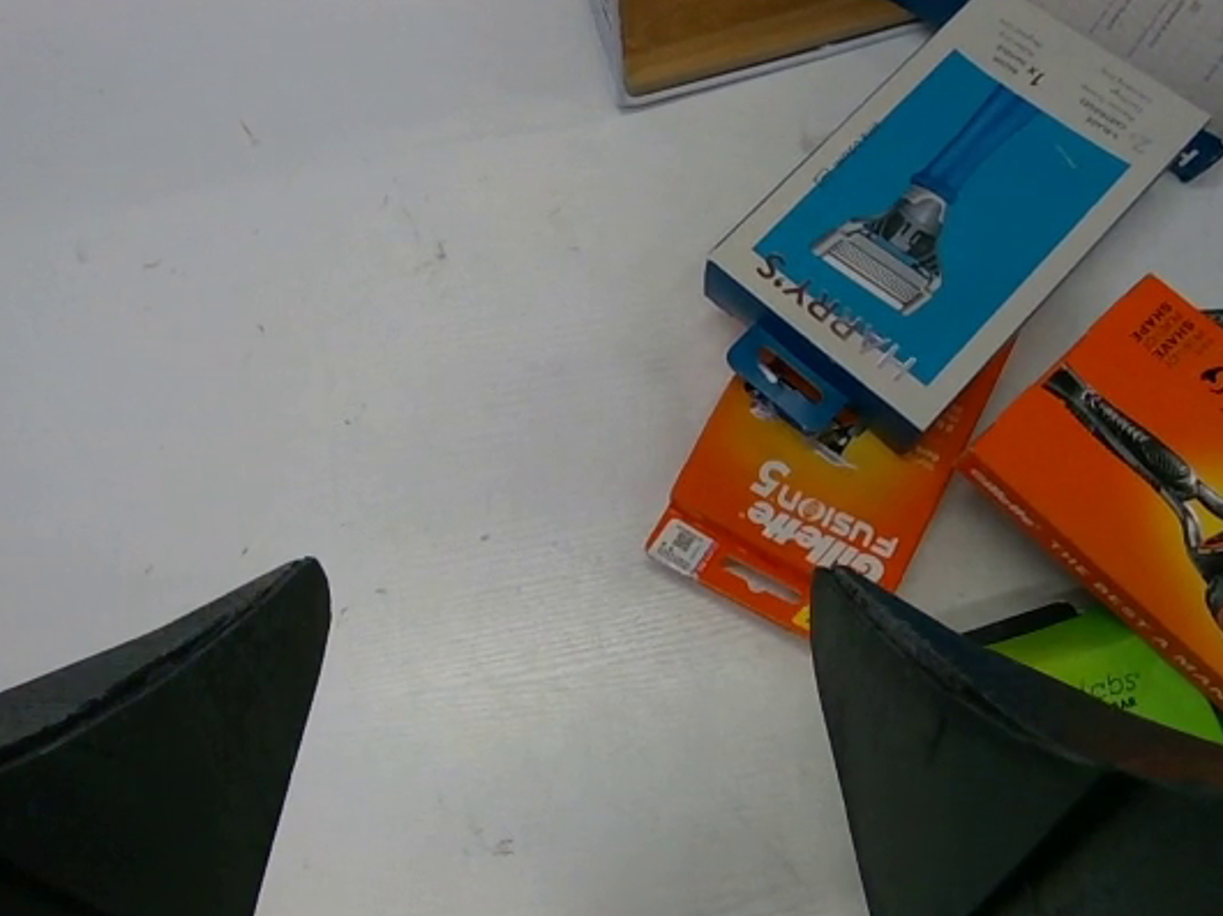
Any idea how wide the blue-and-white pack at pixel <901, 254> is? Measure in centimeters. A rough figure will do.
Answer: It measures about 11 cm.
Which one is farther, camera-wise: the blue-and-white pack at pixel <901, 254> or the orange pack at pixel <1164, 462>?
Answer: It would be the blue-and-white pack.
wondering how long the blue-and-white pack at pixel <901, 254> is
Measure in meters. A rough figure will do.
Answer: Roughly 0.21 m at its longest.
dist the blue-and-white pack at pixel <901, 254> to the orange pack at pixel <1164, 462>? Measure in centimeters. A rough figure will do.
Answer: It's about 12 cm.
